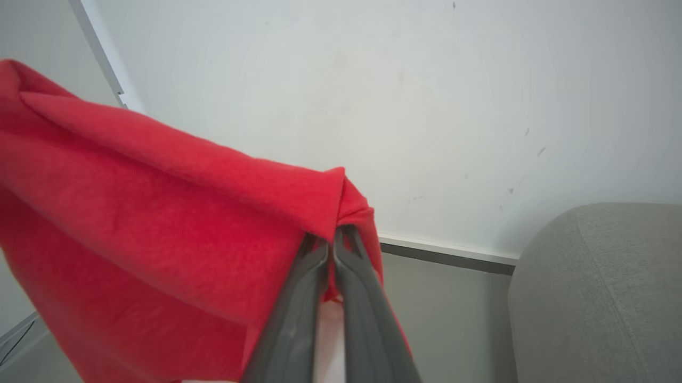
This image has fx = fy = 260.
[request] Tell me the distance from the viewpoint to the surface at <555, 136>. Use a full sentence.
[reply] Seen from the camera, the surface at <555, 136> lies at a depth of 446 millimeters.
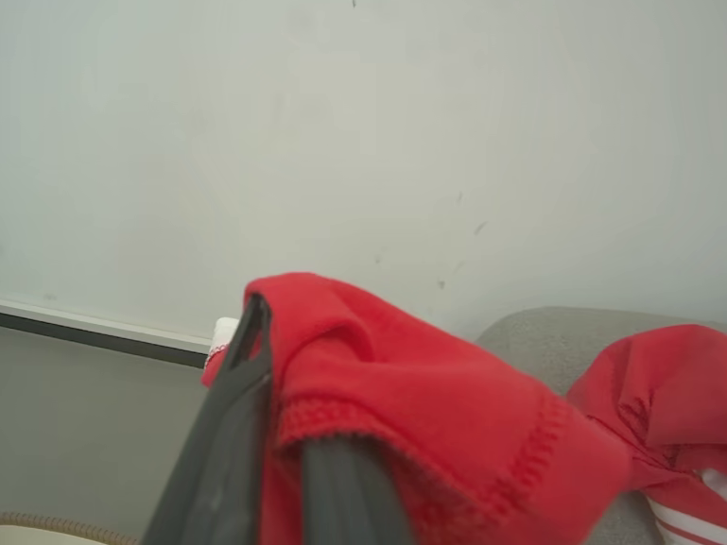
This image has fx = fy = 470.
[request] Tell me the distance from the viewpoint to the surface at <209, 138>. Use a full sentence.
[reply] Seen from the camera, the surface at <209, 138> lies at a depth of 592 millimeters.
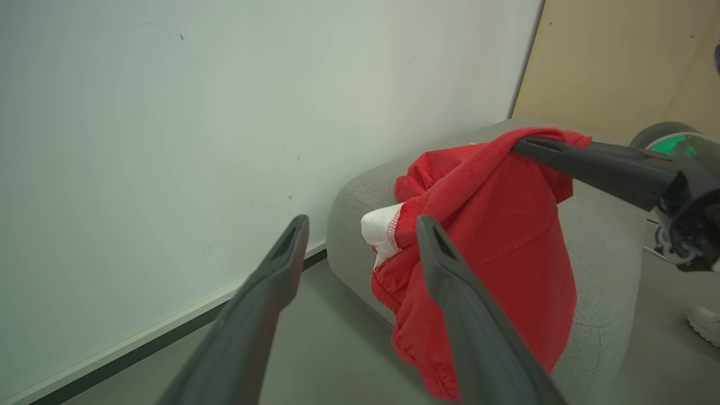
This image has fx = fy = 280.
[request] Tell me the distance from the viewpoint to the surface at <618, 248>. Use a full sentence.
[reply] Seen from the camera, the surface at <618, 248> lies at a depth of 438 millimeters.
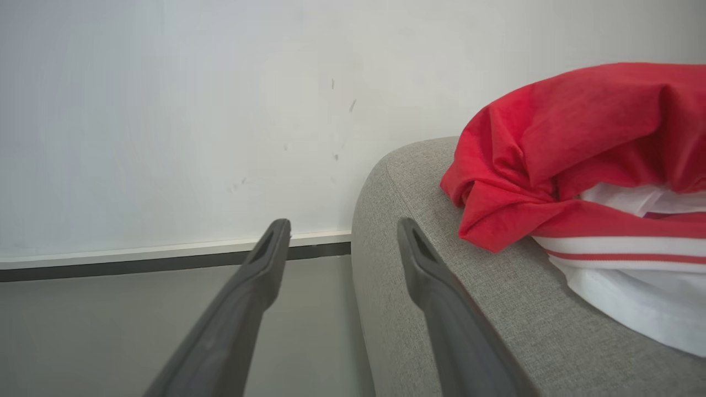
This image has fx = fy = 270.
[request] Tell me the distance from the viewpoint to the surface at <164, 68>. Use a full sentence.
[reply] Seen from the camera, the surface at <164, 68> lies at a depth of 380 millimeters.
